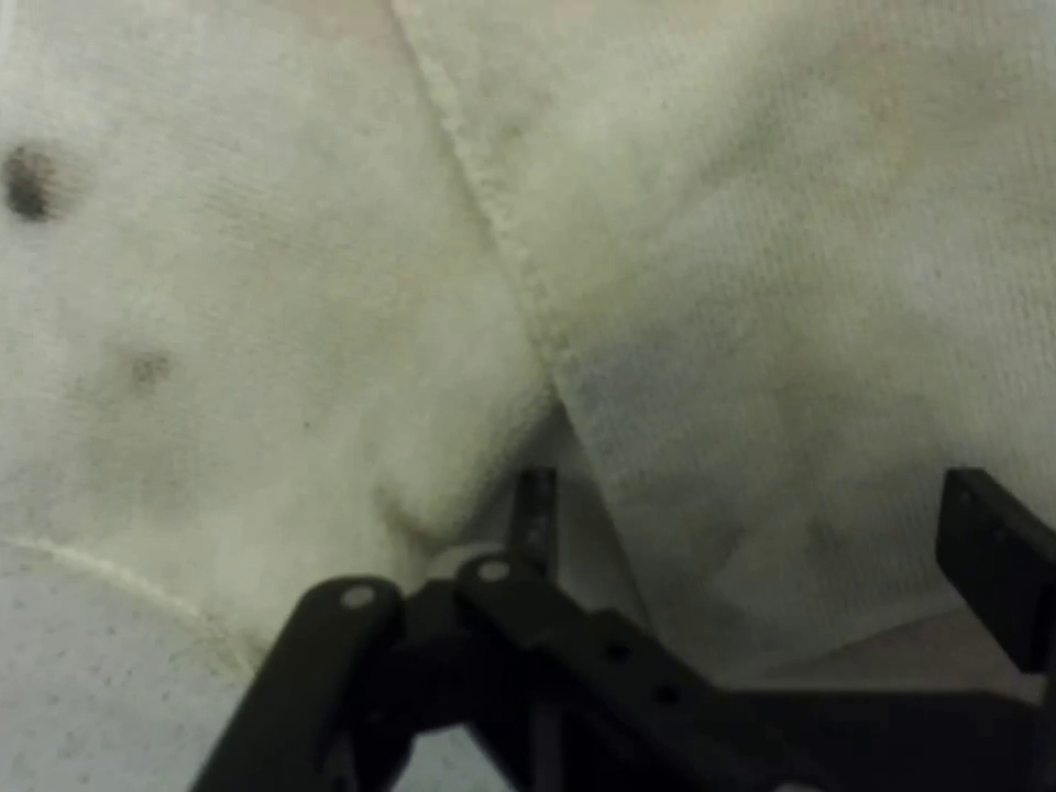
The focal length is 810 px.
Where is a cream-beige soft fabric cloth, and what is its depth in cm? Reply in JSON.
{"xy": [762, 249], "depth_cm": 15.3}
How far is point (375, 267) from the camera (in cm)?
16.1
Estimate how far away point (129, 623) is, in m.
0.19
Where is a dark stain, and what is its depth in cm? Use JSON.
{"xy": [30, 168], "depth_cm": 15.9}
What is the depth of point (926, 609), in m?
0.18
